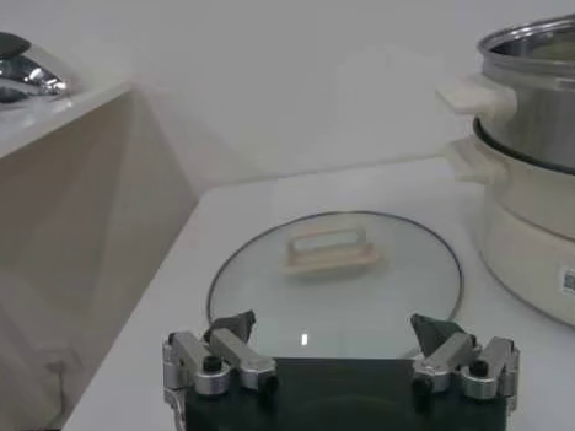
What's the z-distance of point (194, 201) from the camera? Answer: From where the picture was taken, point (194, 201) is about 78.4cm away.
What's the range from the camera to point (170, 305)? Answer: The camera depth at point (170, 305) is 46.2cm.
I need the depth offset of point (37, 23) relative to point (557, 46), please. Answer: The camera's distance to point (37, 23) is greater than its distance to point (557, 46) by 24.8cm.
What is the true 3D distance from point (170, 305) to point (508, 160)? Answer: The segment joining point (170, 305) and point (508, 160) has a length of 37.1cm.
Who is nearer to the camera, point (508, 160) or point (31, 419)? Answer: Comparing point (508, 160) with point (31, 419), the nearer to the camera is point (508, 160).
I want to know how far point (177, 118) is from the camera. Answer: In this image, the depth of point (177, 118) is roughly 70.5cm.
